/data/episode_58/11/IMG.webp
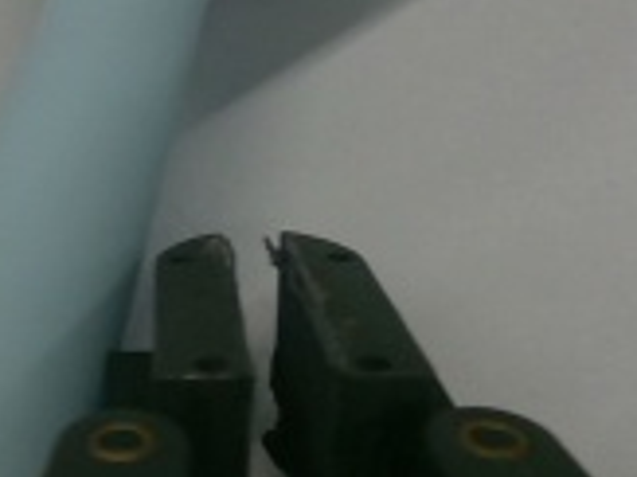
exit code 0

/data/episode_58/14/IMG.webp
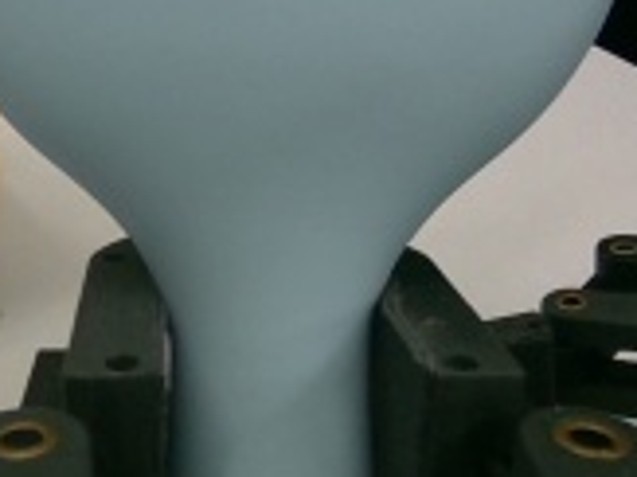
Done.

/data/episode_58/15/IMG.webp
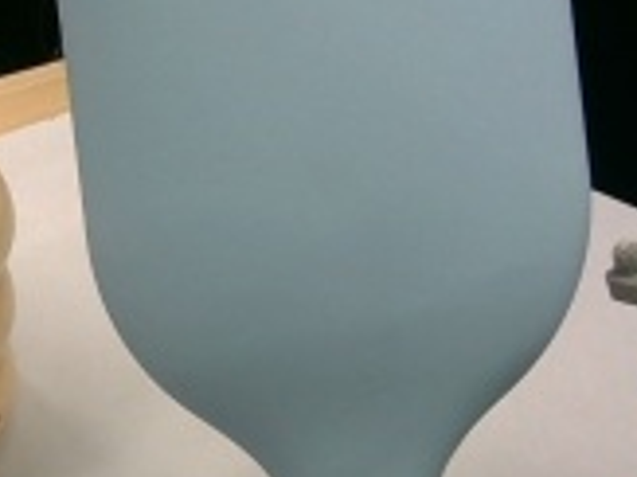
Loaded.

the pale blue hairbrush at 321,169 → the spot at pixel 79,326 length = 26 centimetres
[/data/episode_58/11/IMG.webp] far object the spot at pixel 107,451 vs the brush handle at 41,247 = the brush handle at 41,247
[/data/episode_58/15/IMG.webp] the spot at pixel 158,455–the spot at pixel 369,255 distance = 21 centimetres
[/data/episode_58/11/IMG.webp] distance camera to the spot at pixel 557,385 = 12 centimetres
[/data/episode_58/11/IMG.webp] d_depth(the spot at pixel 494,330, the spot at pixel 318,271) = 3 centimetres
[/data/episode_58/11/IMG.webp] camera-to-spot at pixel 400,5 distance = 15 centimetres
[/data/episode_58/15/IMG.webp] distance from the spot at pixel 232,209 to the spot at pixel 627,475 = 28 centimetres
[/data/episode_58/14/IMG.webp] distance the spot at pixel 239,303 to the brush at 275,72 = 2 centimetres
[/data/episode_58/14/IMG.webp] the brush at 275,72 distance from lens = 8 centimetres
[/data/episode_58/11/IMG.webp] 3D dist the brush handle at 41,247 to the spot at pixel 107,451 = 4 centimetres
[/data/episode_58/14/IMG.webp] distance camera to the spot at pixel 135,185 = 8 centimetres
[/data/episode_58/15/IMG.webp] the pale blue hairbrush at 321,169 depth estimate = 11 centimetres
